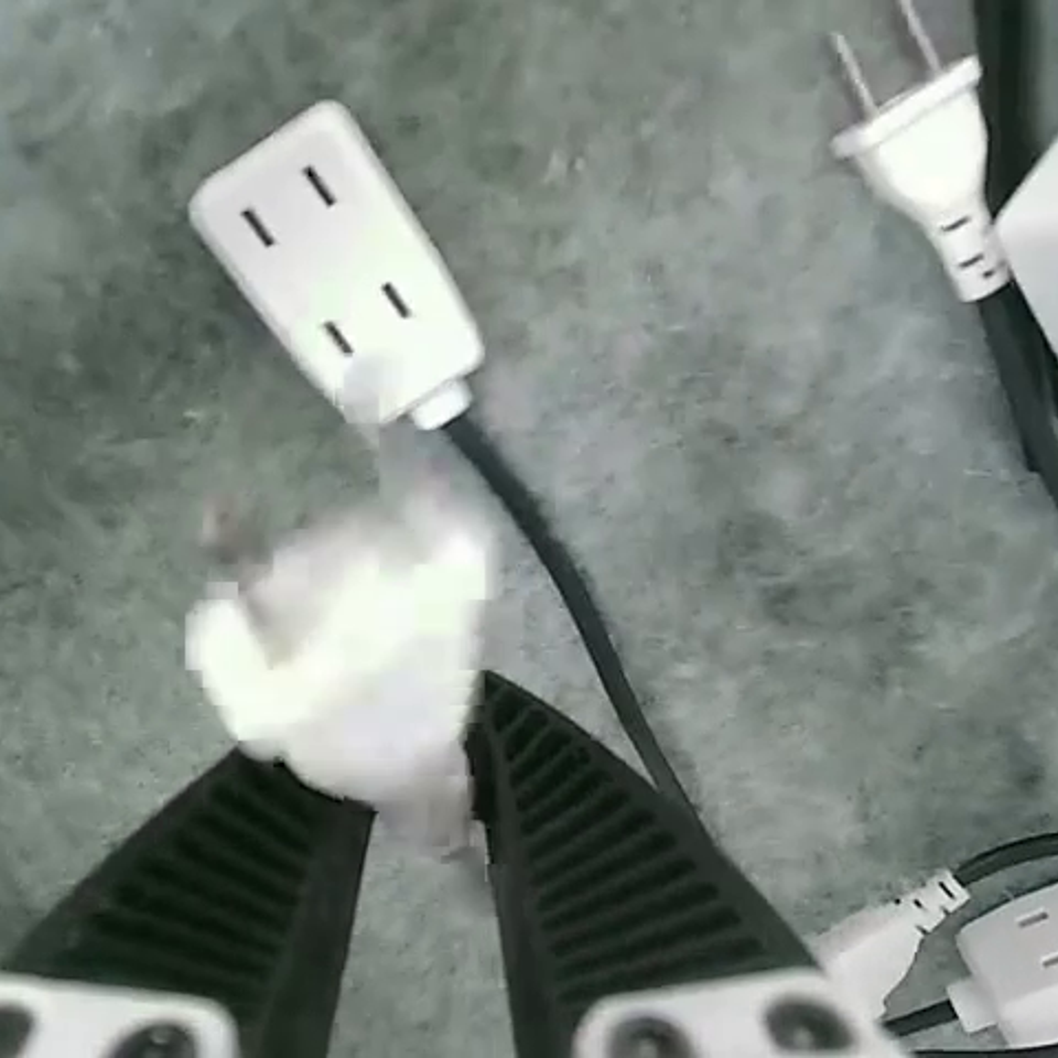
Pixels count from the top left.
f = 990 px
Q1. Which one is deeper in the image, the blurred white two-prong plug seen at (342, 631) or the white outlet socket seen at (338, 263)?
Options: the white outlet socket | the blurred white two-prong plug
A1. the white outlet socket

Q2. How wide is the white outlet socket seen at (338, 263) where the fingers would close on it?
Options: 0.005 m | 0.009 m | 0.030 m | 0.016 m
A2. 0.030 m

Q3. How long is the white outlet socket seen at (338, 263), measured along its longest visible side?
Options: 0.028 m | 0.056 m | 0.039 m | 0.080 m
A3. 0.056 m

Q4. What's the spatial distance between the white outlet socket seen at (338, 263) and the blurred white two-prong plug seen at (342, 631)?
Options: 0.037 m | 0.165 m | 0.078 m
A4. 0.078 m

